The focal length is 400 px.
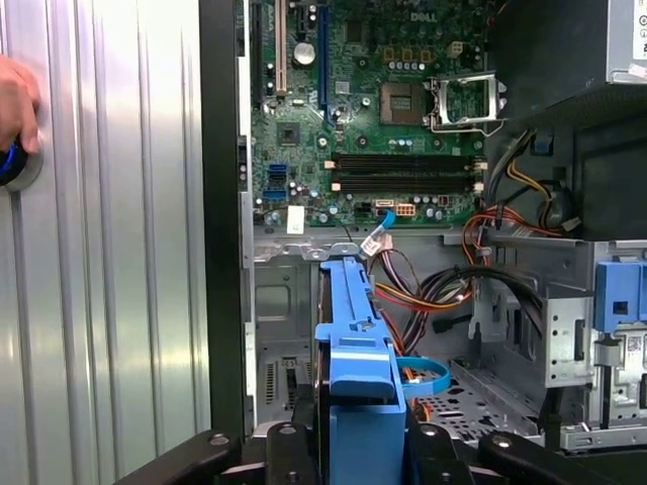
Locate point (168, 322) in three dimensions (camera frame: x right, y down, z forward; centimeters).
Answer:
(-15.4, 7.4, 39.4)

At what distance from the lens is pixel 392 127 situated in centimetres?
38.7

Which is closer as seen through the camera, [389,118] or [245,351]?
[245,351]

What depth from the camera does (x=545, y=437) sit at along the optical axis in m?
0.264

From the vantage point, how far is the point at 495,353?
0.390 meters

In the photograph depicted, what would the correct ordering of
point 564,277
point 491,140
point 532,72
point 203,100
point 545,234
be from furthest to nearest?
1. point 491,140
2. point 545,234
3. point 532,72
4. point 564,277
5. point 203,100

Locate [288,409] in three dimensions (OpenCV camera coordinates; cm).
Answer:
(-2.5, 11.7, 28.8)

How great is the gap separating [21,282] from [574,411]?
1.586ft

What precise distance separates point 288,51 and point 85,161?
21.8 centimetres

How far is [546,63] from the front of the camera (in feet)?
1.040

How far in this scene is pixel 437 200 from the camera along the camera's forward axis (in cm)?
38.9

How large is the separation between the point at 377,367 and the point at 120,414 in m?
0.381

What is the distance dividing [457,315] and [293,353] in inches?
6.90

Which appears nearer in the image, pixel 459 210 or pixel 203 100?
pixel 203 100

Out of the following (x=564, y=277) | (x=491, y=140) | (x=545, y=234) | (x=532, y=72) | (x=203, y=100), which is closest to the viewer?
(x=203, y=100)

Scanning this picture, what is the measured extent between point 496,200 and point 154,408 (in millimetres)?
409

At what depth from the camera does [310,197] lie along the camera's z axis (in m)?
0.380

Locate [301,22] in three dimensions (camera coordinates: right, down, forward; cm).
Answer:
(-2.0, -20.8, 36.6)

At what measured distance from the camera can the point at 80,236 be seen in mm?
379

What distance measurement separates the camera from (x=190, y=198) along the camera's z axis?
15.33 inches

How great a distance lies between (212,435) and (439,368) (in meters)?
0.204

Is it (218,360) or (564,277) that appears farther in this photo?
(564,277)

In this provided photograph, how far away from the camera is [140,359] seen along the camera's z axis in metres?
0.393
